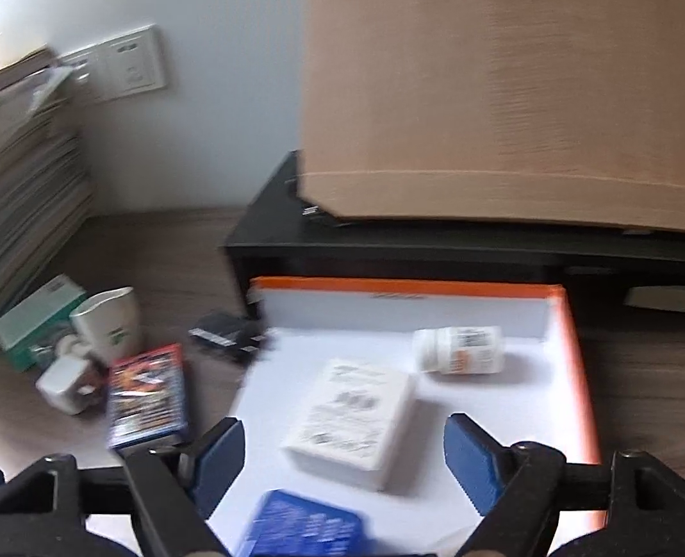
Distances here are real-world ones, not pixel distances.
The straight-line distance between the spot at pixel (625, 396) and the spot at pixel (2, 18) is 84.0 cm.
The distance from the camera to the spot at pixel (356, 365) is 30.3 cm.
Measured from the camera, the spot at pixel (266, 524) is 21.2 cm away.
The spot at pixel (491, 186) sits 32.2 cm from the camera.
When the spot at pixel (625, 396) and the spot at pixel (317, 119) are compared by camera distance, the farther is the spot at pixel (317, 119).
Taking depth into account, the spot at pixel (266, 524) and the spot at pixel (393, 354) are 16.4 cm apart.
The distance from the camera to the spot at pixel (393, 354) is 34.2 cm.
